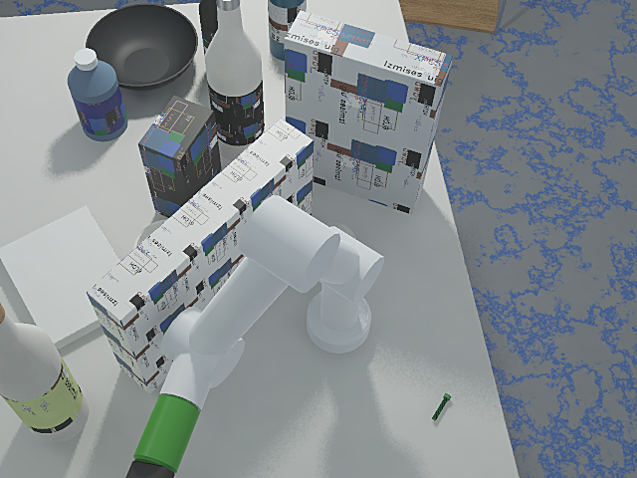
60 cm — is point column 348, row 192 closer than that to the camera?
No

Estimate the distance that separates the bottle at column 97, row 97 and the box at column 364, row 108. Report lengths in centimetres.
It's about 39.6 cm.

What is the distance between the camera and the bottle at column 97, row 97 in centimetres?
It's roughly 120.7 cm from the lens.

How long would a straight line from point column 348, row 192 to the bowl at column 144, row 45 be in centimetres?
Roughly 43.5 cm.

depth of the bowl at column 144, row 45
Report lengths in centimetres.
It's 139.0 cm away.

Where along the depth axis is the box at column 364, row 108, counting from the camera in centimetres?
Close to 108.1 cm.

